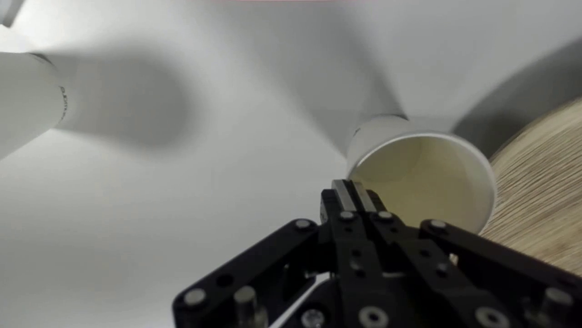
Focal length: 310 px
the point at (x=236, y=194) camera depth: 261 millimeters
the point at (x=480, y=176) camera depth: 179 millimeters
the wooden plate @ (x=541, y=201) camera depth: 259 millimeters
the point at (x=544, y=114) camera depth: 227 millimeters
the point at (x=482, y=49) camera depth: 213 millimeters
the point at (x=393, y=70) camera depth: 219 millimeters
